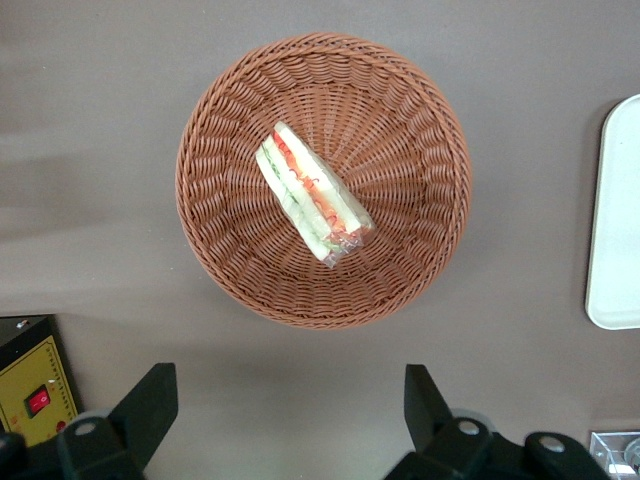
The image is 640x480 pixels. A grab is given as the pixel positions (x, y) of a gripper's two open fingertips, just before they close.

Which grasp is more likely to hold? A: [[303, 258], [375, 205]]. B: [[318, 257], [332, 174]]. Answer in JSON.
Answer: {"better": "A", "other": "slips"}

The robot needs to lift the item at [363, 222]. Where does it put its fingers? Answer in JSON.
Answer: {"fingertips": [[288, 237], [349, 176]]}

